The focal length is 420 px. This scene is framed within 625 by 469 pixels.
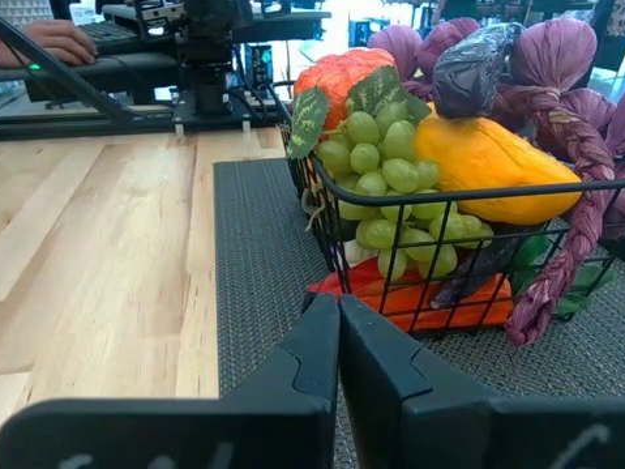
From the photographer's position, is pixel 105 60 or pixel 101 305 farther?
pixel 105 60

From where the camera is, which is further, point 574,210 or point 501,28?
point 501,28

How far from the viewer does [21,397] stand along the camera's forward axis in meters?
0.249

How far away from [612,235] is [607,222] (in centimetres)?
1.7

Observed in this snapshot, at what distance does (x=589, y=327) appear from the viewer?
0.312 meters

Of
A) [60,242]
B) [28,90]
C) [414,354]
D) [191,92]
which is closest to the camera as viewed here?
[414,354]

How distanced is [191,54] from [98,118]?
0.191 m

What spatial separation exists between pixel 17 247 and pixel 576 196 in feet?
1.493

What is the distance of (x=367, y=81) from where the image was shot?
0.259 meters

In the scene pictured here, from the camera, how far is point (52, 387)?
25.6 centimetres

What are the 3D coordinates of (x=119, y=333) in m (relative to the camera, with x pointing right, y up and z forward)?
(-0.139, -0.071, 0.298)

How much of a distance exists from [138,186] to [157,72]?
1.680 ft

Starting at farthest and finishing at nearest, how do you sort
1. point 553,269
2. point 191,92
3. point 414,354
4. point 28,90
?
point 28,90, point 191,92, point 553,269, point 414,354

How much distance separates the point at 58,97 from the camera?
2.761ft

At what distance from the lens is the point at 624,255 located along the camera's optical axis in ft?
1.262

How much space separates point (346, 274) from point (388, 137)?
87 mm

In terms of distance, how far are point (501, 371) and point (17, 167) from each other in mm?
618

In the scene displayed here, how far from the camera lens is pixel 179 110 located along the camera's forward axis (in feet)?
2.289

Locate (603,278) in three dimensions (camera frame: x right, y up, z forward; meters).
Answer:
(0.207, -0.032, 0.304)

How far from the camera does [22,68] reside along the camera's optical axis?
77.1 cm

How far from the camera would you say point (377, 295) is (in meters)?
0.274

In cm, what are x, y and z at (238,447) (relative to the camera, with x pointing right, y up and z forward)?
(-0.6, -1.8, 3.5)

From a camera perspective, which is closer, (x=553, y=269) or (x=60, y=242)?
(x=553, y=269)
